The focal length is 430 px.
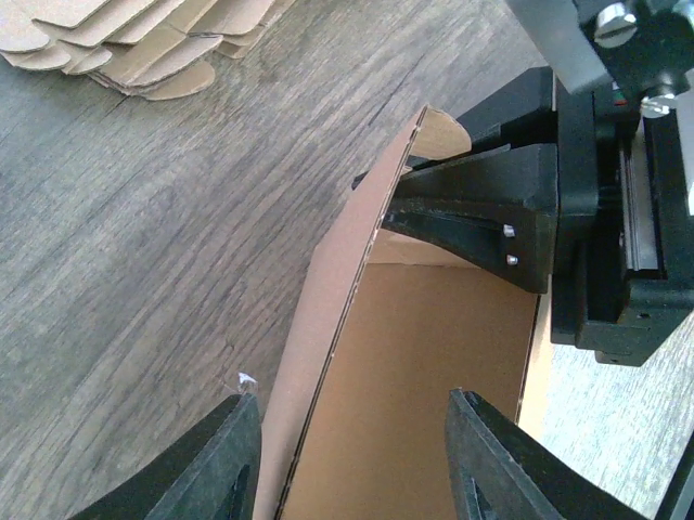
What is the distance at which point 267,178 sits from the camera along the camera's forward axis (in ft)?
0.938

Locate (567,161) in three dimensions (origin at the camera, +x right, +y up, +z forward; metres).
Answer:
(0.057, 0.027, 0.111)

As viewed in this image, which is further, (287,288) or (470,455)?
(287,288)

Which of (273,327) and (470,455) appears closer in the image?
(470,455)

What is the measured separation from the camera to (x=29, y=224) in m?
0.263

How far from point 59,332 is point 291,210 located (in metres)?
0.158

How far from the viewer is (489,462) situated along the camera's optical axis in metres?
0.066

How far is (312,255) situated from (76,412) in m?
0.166

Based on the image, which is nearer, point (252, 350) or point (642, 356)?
point (642, 356)

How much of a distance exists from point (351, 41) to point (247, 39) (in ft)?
0.263

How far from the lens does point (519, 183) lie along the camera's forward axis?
11.6cm

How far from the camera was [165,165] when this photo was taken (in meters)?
0.280

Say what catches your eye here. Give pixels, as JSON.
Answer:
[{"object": "box floor", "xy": [434, 368]}]

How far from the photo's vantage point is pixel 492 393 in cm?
16.0

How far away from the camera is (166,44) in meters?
0.287

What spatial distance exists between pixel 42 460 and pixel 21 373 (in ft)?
0.169

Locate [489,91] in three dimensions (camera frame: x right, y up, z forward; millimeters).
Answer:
(104, 130, 319)

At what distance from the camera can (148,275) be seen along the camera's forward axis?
264 mm
